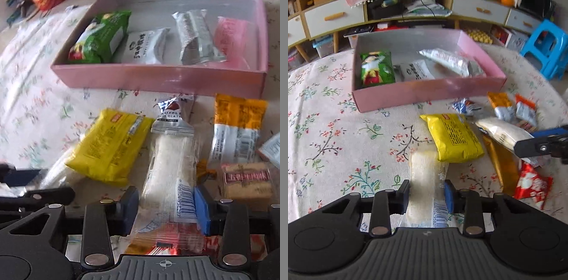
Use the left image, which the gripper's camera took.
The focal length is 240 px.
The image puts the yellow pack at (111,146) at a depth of 20.5 cm.
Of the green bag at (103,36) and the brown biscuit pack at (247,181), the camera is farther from the green bag.
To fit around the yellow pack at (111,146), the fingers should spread 5.4 cm.
